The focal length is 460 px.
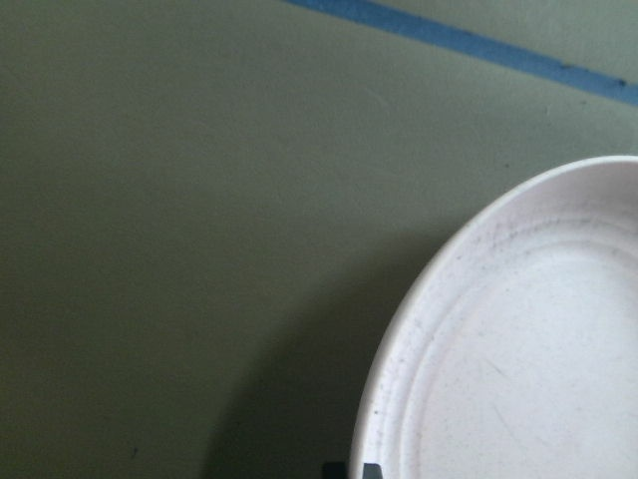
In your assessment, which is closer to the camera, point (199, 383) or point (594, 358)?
point (199, 383)

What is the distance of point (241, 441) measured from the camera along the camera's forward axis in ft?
0.610

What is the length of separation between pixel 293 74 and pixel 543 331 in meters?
0.148

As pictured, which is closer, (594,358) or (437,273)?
(437,273)

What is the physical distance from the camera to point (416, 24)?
0.192 meters

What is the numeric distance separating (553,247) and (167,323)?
16.1 centimetres

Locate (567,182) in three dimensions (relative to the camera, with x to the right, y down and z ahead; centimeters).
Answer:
(9.9, -2.4, 18.4)

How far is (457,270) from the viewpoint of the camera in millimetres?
181

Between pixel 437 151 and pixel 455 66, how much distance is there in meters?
0.037

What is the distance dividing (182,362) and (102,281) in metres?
0.043

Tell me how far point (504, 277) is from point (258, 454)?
0.405 ft

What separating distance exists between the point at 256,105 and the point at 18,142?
3.45 inches

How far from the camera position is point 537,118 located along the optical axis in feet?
0.669

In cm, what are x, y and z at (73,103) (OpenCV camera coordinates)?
(-9.1, -5.1, 17.0)

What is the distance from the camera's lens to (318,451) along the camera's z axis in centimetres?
19.2

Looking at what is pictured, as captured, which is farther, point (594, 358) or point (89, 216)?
point (594, 358)

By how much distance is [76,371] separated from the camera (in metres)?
0.174

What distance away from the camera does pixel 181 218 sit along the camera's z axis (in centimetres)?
17.9

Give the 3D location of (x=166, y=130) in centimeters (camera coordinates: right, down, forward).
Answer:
(-5.8, -4.3, 17.6)

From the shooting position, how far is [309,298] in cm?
18.9

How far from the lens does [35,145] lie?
0.553ft
